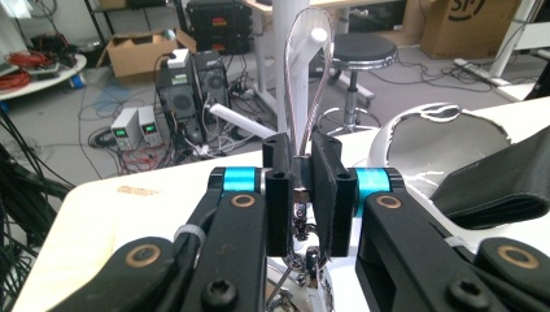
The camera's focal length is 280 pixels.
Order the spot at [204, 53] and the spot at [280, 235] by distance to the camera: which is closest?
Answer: The spot at [280, 235] is nearer.
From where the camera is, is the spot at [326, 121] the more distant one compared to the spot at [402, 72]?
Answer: No
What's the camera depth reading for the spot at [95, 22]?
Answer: Estimated at 2.17 metres.
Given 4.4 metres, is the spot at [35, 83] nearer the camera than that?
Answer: Yes
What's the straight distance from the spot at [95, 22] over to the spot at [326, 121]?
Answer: Around 1.97 metres, point to point.
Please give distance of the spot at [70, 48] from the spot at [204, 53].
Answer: I get 1.45 metres.
